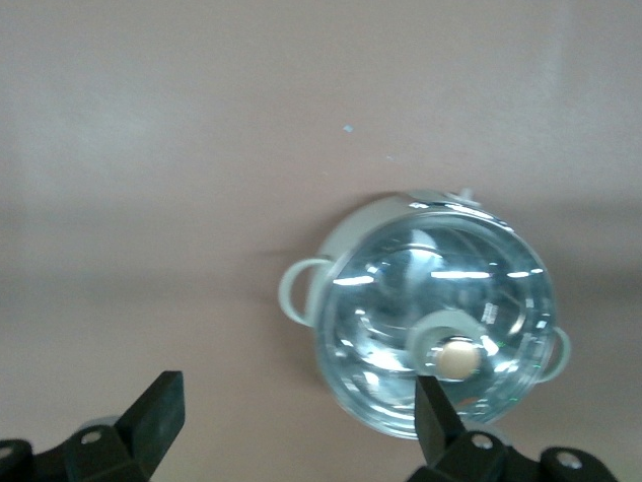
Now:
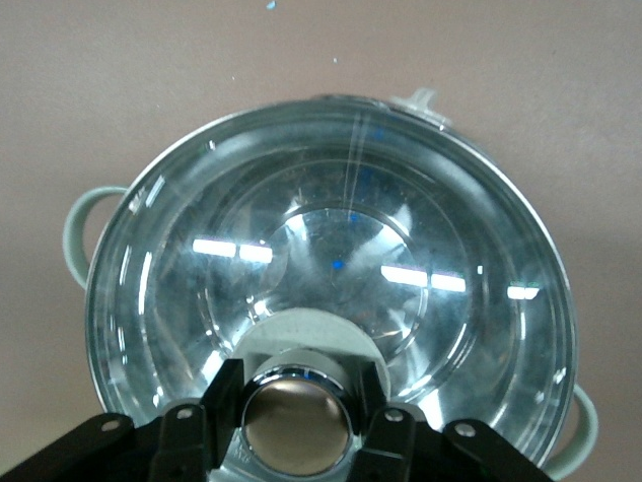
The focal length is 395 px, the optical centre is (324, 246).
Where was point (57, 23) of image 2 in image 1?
[202, 149]
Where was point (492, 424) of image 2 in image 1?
[520, 352]
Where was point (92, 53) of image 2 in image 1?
[228, 165]
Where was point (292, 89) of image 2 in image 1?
[364, 177]
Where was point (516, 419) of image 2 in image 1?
[528, 350]
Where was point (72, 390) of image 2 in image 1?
[217, 396]
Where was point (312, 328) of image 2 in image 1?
[439, 317]
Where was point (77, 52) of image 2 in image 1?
[217, 166]
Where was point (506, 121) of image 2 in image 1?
[492, 184]
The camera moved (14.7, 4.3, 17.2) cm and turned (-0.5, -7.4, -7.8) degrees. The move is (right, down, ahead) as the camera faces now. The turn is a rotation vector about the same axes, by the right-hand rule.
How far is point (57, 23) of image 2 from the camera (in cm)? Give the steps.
In image 1: (202, 149)
Lens distortion: small
Without the rotation = (202, 149) rotated by (0.5, 7.4, 7.8) degrees = (270, 136)
Disparity in x = 270 - 57 = 213 px
Pixels from centre = 270 - 324 = -54 px
Depth = (focal length * move right - pixels from centre * move ahead) / disparity = (395 * 14.7 - (-54) * 17.2) / 213 = (5806.5 - (-928.8)) / 213 = 6735.3 / 213 = 31.6 cm
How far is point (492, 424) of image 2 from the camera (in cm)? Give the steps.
In image 1: (520, 352)
Lens distortion: small
Without the rotation = (520, 352) rotated by (0.5, 7.4, 7.8) degrees = (570, 387)
Disparity in x = 570 - 492 = 78 px
Pixels from centre = 570 - 324 = 246 px
Depth = (focal length * move right - pixels from centre * move ahead) / disparity = (395 * 14.7 - 246 * 17.2) / 78 = (5806.5 - 4231.2) / 78 = 1575.3 / 78 = 20.2 cm
